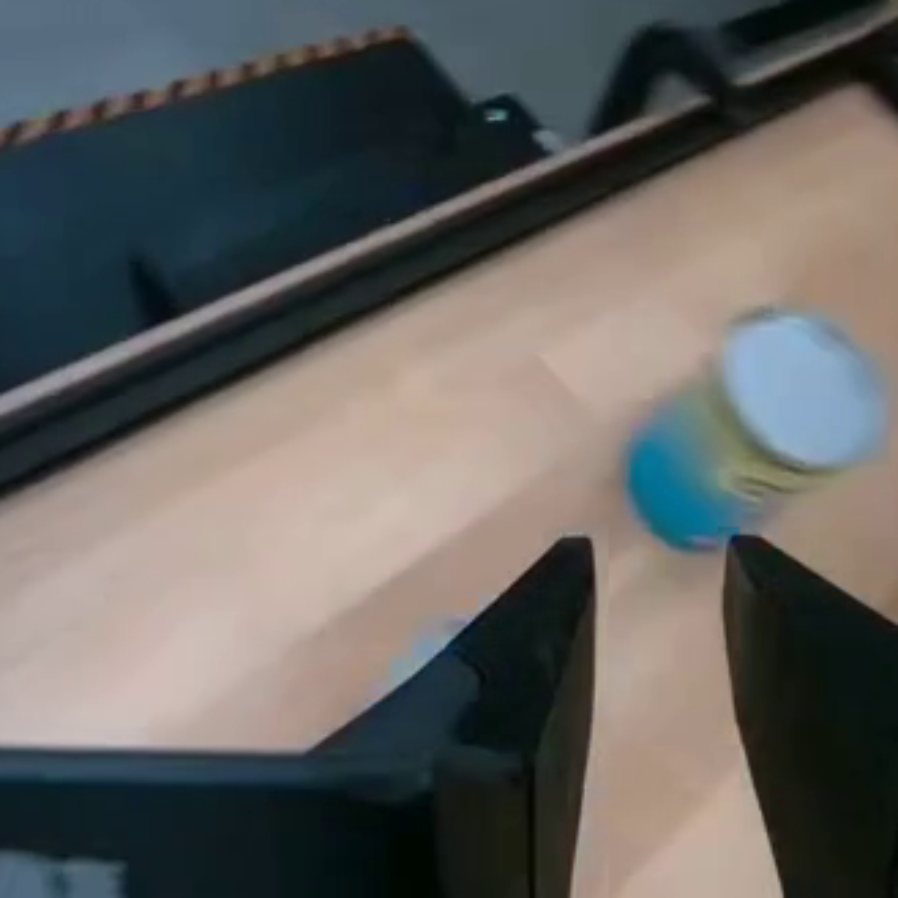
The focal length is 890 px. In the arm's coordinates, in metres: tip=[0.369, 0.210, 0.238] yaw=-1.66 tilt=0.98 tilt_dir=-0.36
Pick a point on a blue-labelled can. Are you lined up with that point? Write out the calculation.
Blue-labelled can: pixel (762, 427)
Going straight down, the gripper lands at: (346, 833)
Error right in the image ≈ 0.112 m
Error up in the image ≈ 0.122 m
Image right, in the arm's axes = (cos(yaw), sin(yaw)) = (cos(-1.66), sin(-1.66)) = (-0.089, -0.996)
Image up, in the arm's axes = (-sin(yaw), cos(yaw)) = (0.996, -0.089)
Move = error right · image right + error up · image up = 0.112 · (-0.089, -0.996) + 0.122 · (0.996, -0.089) = (0.112, -0.122) m
New position = tip + move = (0.369, 0.210) + (0.112, -0.122) = (0.481, 0.088) m
Length of the move = √(0.112² + (-0.122)²) = 0.166 m
Lined up (within 0.02 m)? 0.166 ≥ 0.02, so no
